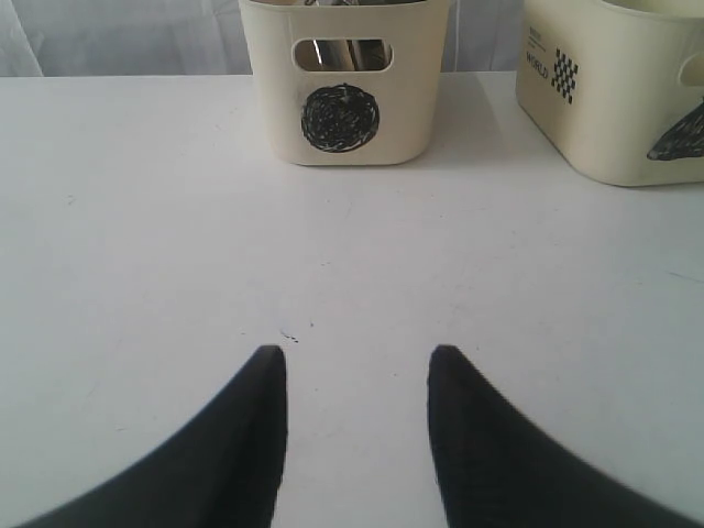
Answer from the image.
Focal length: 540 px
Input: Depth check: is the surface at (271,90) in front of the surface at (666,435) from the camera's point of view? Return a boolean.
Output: false
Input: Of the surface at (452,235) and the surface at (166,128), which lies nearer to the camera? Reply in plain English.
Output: Of the surface at (452,235) and the surface at (166,128), the camera is closer to the surface at (452,235).
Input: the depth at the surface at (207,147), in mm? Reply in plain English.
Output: The range from the camera to the surface at (207,147) is 542 mm.
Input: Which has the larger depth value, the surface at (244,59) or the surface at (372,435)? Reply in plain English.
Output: Of the surface at (244,59) and the surface at (372,435), the one sitting further away is the surface at (244,59).
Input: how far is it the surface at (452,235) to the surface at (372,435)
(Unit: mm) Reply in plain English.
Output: The real-world distance between the surface at (452,235) and the surface at (372,435) is approximately 183 mm.
